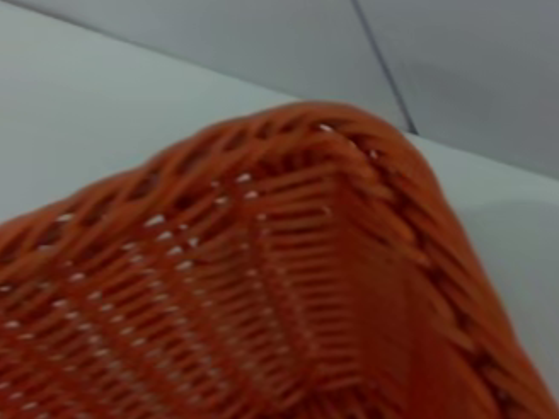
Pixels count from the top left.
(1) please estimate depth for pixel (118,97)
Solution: 17.7 inches
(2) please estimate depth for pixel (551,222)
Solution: 12.9 inches
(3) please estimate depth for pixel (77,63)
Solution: 18.7 inches
